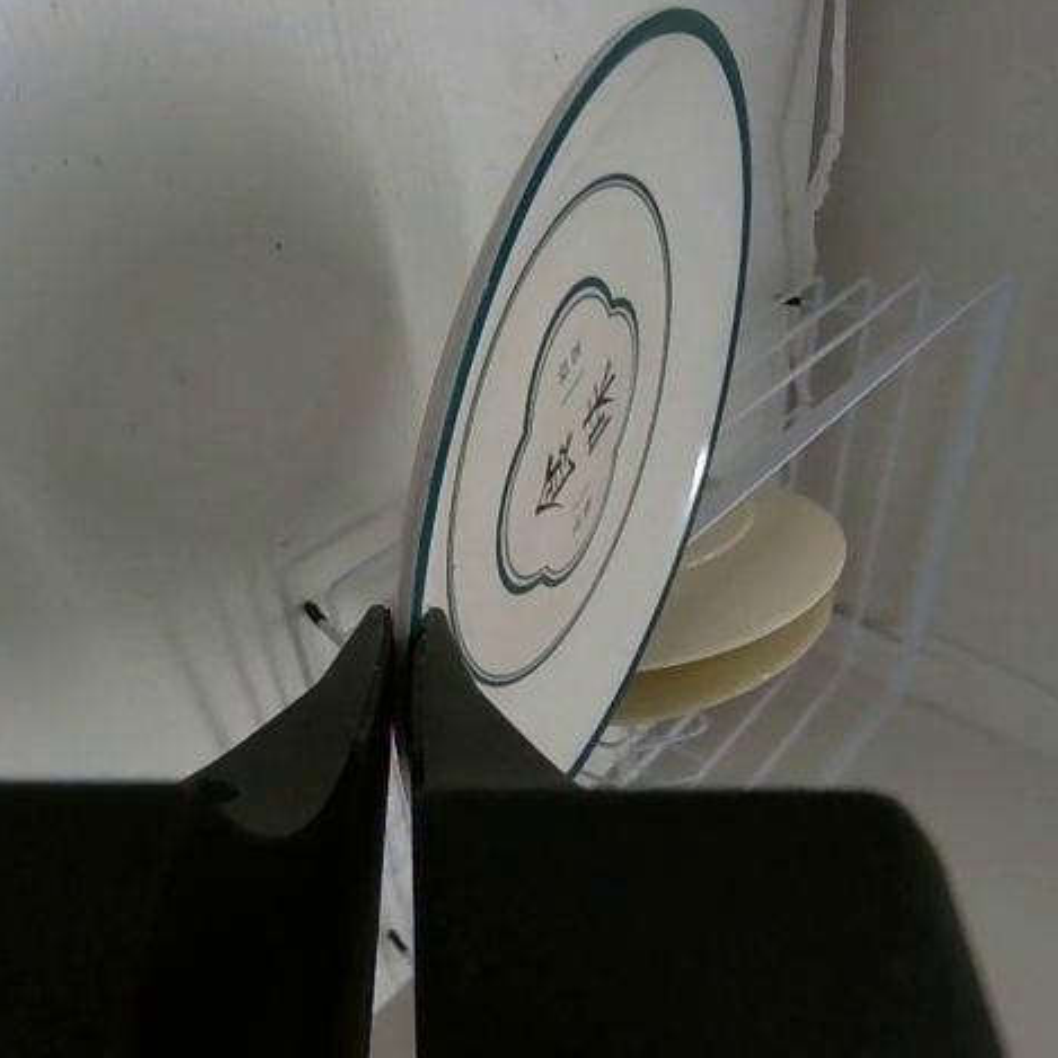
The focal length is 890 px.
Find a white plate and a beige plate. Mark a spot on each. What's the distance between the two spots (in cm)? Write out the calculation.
White plate: pixel (745, 594), depth ≈ 30.4 cm
Beige plate: pixel (664, 695), depth ≈ 31.1 cm
Gap across the image ≈ 4.5 cm
Depth gap = 31.1 − 30.4 = 0.7 cm
Total distance = √(gap across the image² + depth gap²) = √(4.5² + 0.7²) = 4.6 cm
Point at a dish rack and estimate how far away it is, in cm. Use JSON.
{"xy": [856, 337], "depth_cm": 56.0}
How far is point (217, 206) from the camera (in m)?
0.262
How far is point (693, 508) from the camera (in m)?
0.269
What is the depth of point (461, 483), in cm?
15.8
